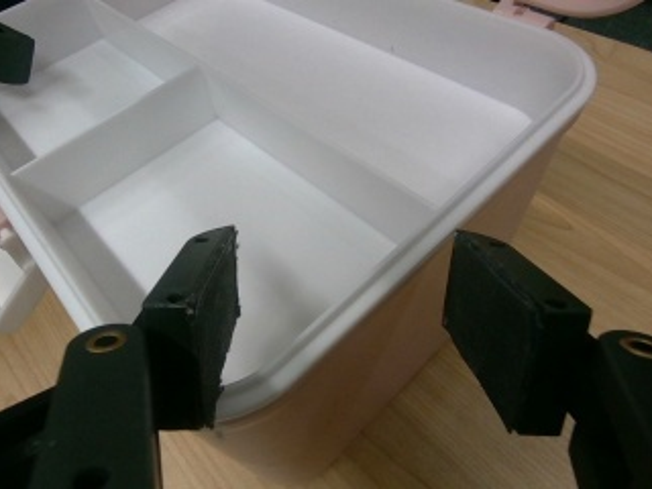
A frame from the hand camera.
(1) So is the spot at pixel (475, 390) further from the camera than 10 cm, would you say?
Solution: yes
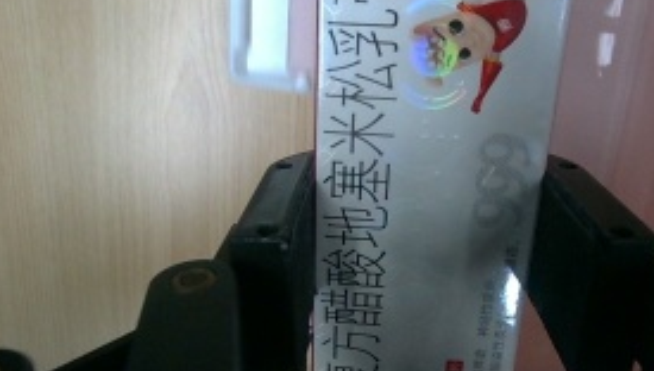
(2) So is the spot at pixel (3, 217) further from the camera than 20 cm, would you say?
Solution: yes
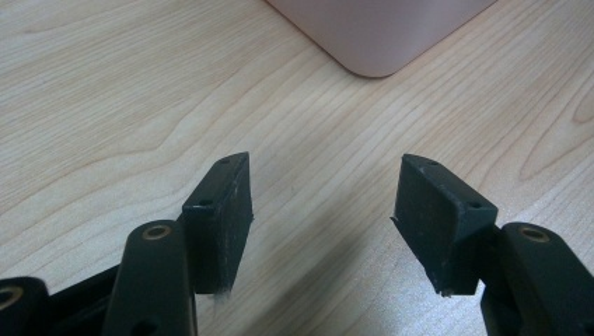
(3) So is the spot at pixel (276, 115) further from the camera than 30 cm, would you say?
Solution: no
